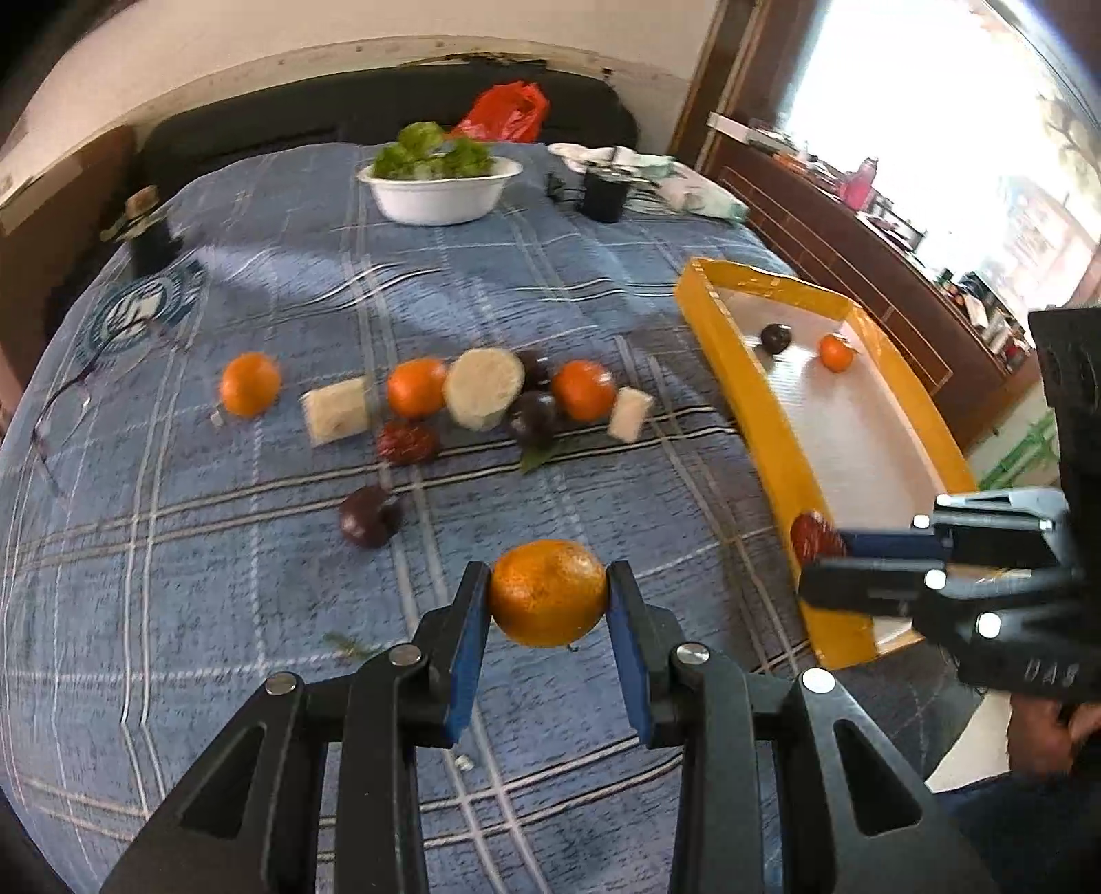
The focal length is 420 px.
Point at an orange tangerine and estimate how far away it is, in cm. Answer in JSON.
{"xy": [548, 592], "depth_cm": 10.5}
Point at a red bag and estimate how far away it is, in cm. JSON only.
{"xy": [506, 111], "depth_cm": 78.9}
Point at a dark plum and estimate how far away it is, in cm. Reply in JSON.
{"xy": [776, 338], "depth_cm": 29.7}
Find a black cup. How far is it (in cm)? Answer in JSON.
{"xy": [604, 194], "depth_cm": 39.3}
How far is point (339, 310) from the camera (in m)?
0.260
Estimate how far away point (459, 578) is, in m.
0.177
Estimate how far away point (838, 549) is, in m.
0.124
